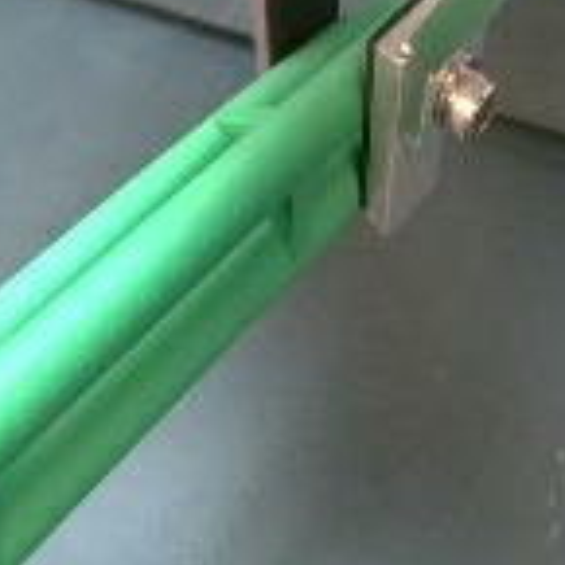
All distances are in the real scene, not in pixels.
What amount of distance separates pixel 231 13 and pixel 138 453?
0.541ft

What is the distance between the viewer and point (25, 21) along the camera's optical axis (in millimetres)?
312

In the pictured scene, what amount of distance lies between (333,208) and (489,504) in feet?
0.35

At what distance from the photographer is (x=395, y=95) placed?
0.376ft

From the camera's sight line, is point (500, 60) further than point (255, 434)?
Yes

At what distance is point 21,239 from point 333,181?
0.17 m

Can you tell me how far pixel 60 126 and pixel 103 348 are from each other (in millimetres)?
199

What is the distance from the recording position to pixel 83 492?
0.370ft

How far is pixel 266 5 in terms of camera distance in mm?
132

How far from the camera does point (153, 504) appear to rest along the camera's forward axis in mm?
201

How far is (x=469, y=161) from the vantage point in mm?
263

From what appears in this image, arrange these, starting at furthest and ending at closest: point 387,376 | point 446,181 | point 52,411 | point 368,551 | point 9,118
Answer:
point 9,118 → point 446,181 → point 387,376 → point 368,551 → point 52,411

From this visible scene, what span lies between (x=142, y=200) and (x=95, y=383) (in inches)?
1.11

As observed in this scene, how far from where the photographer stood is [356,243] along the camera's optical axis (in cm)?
24.5

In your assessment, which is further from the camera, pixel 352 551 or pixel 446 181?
pixel 446 181

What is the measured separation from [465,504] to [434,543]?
0.049 ft

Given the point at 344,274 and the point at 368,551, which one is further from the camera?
the point at 344,274

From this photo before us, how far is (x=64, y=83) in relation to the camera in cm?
29.1

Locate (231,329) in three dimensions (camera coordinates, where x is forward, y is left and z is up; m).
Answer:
(0.123, 0.010, -0.007)

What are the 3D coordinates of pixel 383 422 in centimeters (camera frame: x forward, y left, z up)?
(21.1, -3.5, -3.7)

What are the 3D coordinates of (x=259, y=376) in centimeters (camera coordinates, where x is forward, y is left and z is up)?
(22.1, 0.8, -2.5)

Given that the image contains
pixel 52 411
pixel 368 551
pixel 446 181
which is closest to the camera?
pixel 52 411

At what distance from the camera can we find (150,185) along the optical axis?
0.12 m
